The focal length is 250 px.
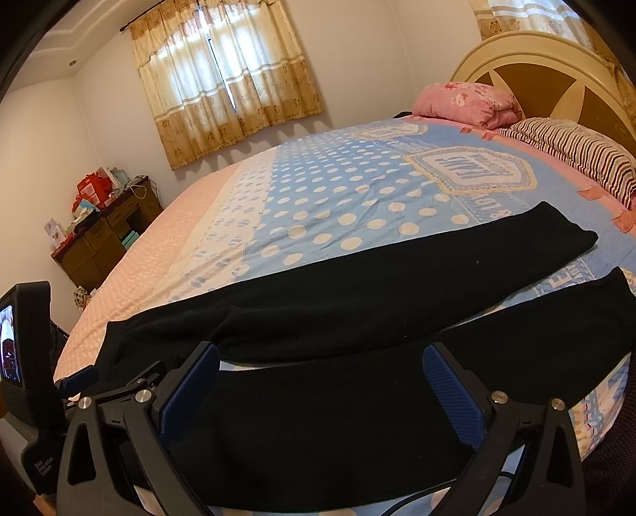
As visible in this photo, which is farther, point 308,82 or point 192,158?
point 192,158

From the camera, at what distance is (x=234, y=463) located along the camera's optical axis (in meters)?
0.144

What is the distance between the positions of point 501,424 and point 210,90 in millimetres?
2430

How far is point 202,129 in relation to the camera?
173.8 centimetres

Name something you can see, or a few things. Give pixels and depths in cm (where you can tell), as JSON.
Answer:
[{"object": "striped pillow", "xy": [576, 155]}, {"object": "headboard", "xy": [549, 76]}, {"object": "pink quilt", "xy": [465, 103], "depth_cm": 73.9}, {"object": "pants", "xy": [358, 302], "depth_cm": 25.6}]

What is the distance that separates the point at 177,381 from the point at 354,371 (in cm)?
15.0

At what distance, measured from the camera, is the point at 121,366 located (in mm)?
259

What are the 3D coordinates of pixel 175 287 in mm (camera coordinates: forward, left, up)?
(393, 267, -30)

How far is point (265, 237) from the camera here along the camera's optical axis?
43.1 centimetres

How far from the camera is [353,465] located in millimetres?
131

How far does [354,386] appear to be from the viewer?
0.181m

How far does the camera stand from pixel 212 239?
1.647 feet

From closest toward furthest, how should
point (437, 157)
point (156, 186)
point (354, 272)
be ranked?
point (354, 272), point (437, 157), point (156, 186)

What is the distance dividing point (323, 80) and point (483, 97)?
148.1 centimetres

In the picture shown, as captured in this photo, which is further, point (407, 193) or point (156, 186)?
point (156, 186)

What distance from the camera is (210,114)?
1.668 metres

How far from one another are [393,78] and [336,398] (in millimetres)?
2459

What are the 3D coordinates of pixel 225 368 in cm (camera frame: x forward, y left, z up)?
(23.3, 10.2, -10.4)
